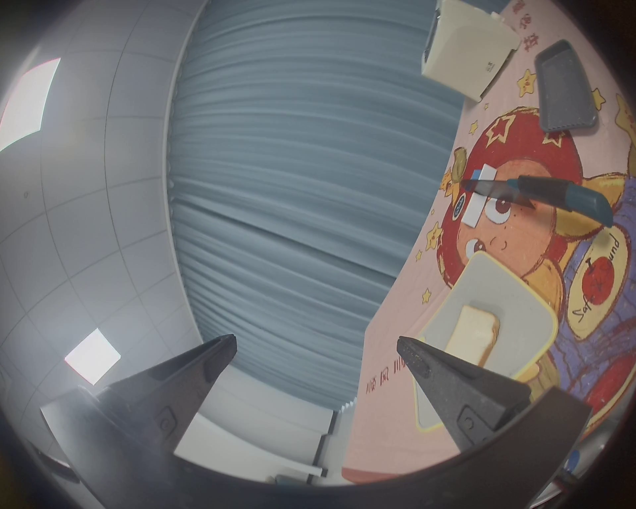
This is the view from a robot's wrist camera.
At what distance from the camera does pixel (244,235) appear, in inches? It's roughly 51.4 inches from the lens.
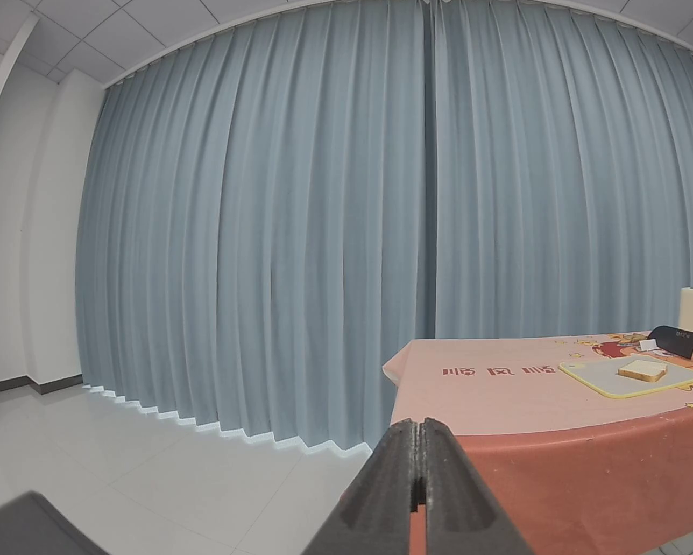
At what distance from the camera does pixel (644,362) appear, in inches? It's roughly 13.4 inches from the lens.
